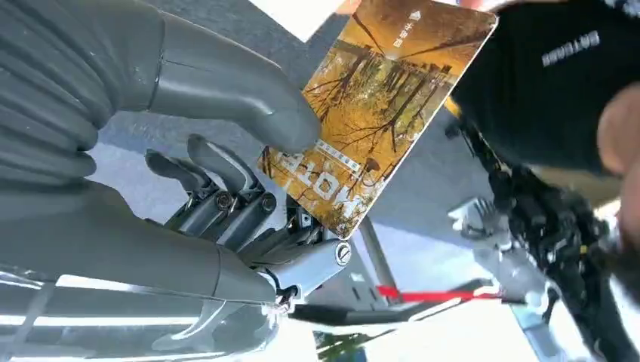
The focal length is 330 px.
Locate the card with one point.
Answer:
[381, 113]

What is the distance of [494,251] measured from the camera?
4.437 feet

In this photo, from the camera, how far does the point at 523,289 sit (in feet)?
4.041

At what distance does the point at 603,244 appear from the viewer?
4.279ft
